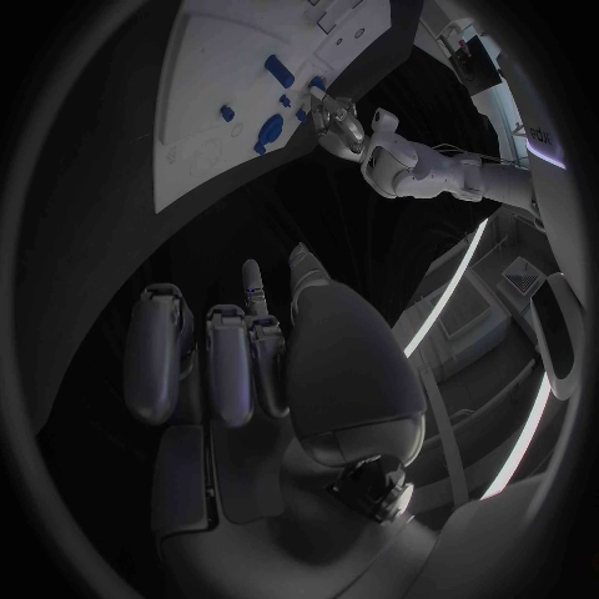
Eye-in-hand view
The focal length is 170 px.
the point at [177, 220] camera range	0.272m
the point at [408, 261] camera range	1.038m
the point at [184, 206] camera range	0.259m
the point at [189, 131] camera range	0.124m
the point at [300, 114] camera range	0.294m
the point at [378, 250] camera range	0.960m
